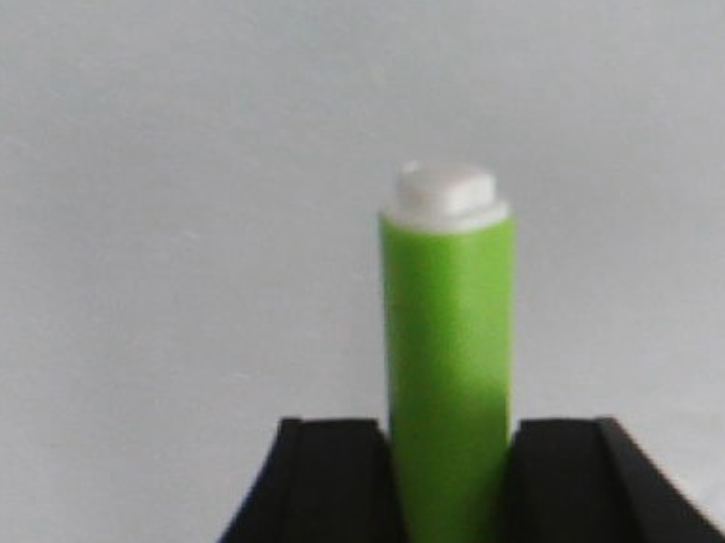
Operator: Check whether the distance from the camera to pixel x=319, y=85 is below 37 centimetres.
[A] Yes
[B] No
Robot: [A] Yes
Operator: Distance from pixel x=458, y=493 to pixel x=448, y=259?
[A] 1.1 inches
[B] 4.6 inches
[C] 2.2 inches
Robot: [A] 1.1 inches
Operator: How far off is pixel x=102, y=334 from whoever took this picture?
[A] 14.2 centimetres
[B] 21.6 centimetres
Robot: [B] 21.6 centimetres
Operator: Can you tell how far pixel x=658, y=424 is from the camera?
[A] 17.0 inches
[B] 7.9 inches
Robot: [B] 7.9 inches
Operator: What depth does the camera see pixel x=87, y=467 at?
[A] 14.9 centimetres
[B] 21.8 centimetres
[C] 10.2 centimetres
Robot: [B] 21.8 centimetres
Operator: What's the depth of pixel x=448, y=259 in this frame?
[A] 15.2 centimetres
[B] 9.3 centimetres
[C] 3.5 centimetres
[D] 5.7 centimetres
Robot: [B] 9.3 centimetres
